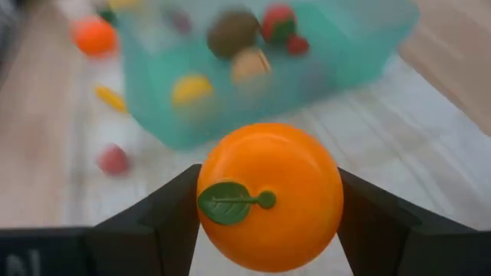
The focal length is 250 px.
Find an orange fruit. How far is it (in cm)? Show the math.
Position in the image: (270, 191)
Edge pixels: (197, 197), (342, 197)
Span in the image = 342 - 197 = 145 px
Physical span ≈ 4.5 cm
Distance from the camera = focal length · physical span / span in the image = 250 · 4.5 / 145 = 7.8 cm
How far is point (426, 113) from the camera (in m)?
0.231
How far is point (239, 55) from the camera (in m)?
0.254
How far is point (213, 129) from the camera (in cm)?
23.7
